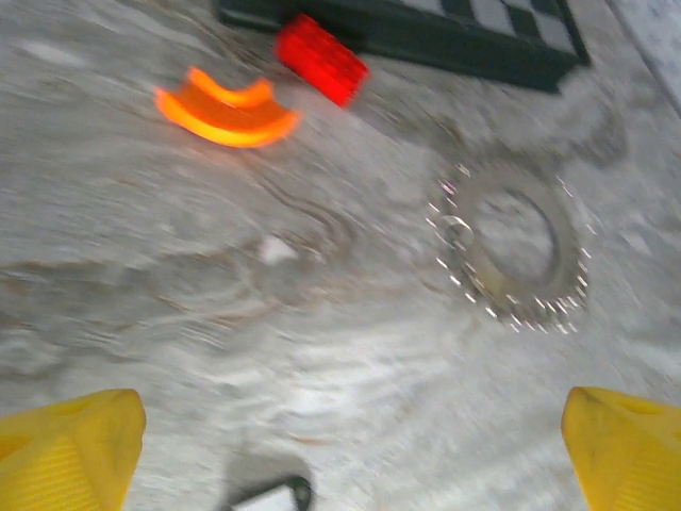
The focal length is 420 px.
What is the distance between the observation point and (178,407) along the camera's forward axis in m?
0.211

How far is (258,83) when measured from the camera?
0.281 metres

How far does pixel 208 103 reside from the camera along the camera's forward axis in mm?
264

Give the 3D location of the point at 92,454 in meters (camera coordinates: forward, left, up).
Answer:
(0.077, 0.047, -0.037)

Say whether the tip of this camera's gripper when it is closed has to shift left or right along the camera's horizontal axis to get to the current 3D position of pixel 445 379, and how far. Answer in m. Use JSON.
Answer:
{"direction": "right", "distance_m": 0.064}

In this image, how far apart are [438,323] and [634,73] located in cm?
48.4

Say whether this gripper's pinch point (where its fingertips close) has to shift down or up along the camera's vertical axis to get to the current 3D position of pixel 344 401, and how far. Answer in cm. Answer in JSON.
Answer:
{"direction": "down", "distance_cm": 5.0}

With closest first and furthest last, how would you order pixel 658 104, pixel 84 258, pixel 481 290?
pixel 84 258 → pixel 481 290 → pixel 658 104

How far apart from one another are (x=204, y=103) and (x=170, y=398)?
0.176 m

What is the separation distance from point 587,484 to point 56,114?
0.969 ft

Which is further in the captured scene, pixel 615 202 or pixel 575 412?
pixel 615 202

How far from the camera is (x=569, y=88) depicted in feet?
1.508

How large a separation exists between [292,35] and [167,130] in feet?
0.376

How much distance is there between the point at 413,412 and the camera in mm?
259

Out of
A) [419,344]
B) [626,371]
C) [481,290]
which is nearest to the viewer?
[419,344]

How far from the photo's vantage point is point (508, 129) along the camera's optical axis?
1.286ft

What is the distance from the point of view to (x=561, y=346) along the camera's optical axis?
0.324 meters

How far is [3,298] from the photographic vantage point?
199 millimetres

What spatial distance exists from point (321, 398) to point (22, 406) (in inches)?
5.67

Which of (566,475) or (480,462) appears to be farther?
(566,475)

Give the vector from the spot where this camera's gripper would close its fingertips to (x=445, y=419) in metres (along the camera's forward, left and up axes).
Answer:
(0.173, -0.062, -0.069)

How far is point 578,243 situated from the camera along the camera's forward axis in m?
0.374

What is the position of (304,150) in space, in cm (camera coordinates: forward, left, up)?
(29.6, 2.9, 7.5)

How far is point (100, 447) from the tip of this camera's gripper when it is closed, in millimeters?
50

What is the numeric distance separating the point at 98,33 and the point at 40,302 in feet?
0.584

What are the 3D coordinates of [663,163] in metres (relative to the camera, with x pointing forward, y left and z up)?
(0.482, -0.371, 0.108)

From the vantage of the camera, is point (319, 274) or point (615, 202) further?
point (615, 202)
